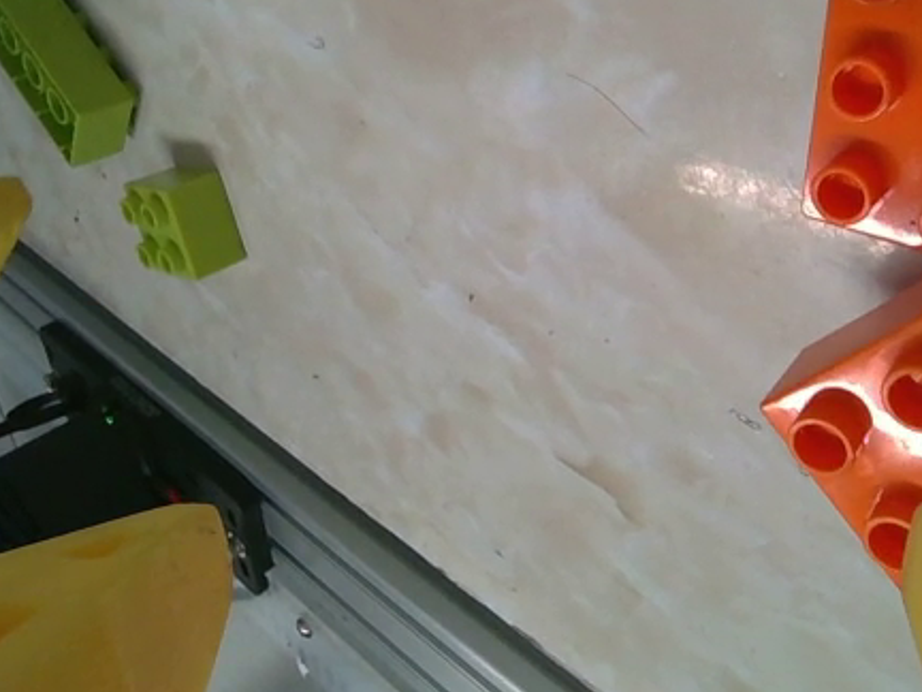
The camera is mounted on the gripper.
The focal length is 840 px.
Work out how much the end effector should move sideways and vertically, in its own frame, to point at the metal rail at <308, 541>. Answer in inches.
4.2 in to the left and 7.9 in down.

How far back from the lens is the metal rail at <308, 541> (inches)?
Approx. 14.0 in.

